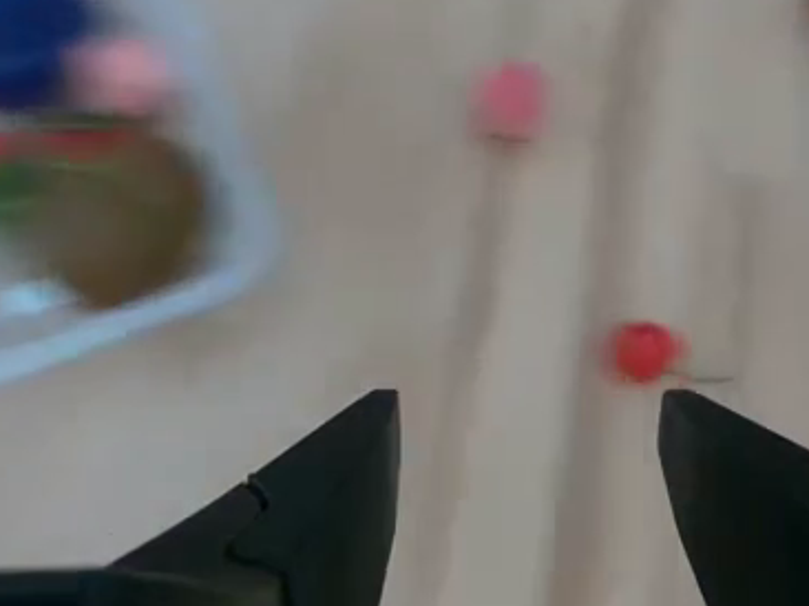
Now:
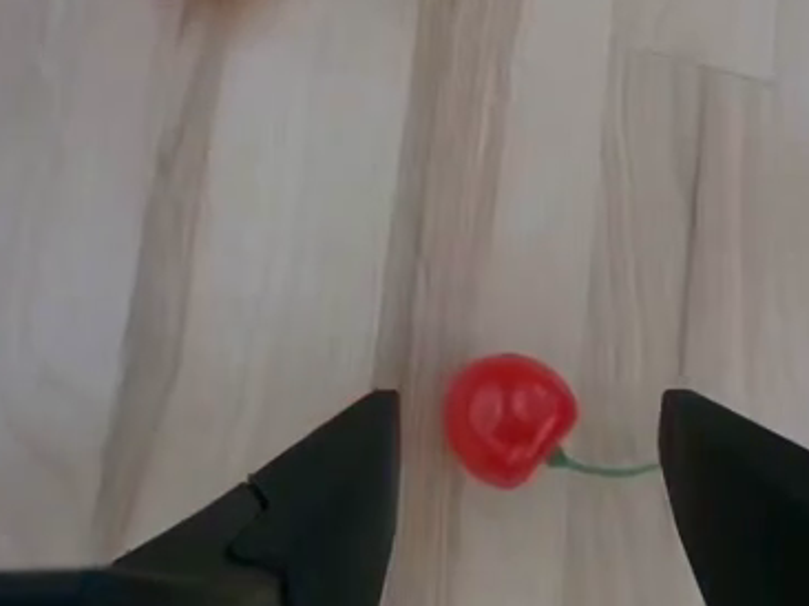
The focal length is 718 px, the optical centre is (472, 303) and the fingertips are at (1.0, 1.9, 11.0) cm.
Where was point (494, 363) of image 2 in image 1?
[637, 327]
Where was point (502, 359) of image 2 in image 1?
[643, 324]
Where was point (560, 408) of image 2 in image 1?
[675, 347]
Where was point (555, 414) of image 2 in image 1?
[673, 350]
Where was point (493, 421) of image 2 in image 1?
[637, 353]
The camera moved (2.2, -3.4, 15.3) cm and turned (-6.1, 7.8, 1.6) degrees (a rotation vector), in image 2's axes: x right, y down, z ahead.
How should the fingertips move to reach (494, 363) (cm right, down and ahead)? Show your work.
Same point in image 1: (637, 327)
Lens distortion: small
With the camera's turn undone = (637, 327) rotated by (6.1, -7.8, -1.6) degrees = (536, 247)
Disparity in y = 247 - 363 = -116 px
Pixels from centre = 247 - 303 = -56 px
Depth = (focal length * move down - pixels from centre * move ahead) / disparity = (718 * (-3.4) - (-56) * 15.3) / (-116) = (-2441.2 - (-856.8)) / (-116) = -1584.4 / (-116) = 13.7 cm
Right of the camera = (x - centre x) * depth / focal length = (494 - 472) * 13.7 / 718 = 0.4 cm
Down from the camera = (y - centre y) * depth / focal length = (363 - 303) * 13.7 / 718 = 1.1 cm
Offset = (right, down, depth) - fingertips = (0.4, 1.1, 13.7) - (1.0, 1.9, 11.0) = (-0.6, -0.8, 2.7) cm
Between the fingers? no
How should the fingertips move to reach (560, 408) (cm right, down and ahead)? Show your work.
Same point in image 1: (675, 347)
Lens distortion: small
With the camera's turn undone = (675, 347) rotated by (6.1, -7.8, -1.6) degrees = (573, 266)
Disparity in y = 266 - 408 = -142 px
Pixels from centre = 266 - 303 = -37 px
Depth = (focal length * move down - pixels from centre * move ahead) / disparity = (718 * (-3.4) - (-37) * 15.3) / (-142) = (-2441.2 - (-566.1)) / (-142) = -1875.1 / (-142) = 13.2 cm
Right of the camera = (x - centre x) * depth / focal length = (560 - 472) * 13.2 / 718 = 1.6 cm
Down from the camera = (y - centre y) * depth / focal length = (408 - 303) * 13.2 / 718 = 1.9 cm
Offset = (right, down, depth) - fingertips = (1.6, 1.9, 13.2) - (1.0, 1.9, 11.0) = (0.6, 0.0, 2.2) cm
Between the fingers? no
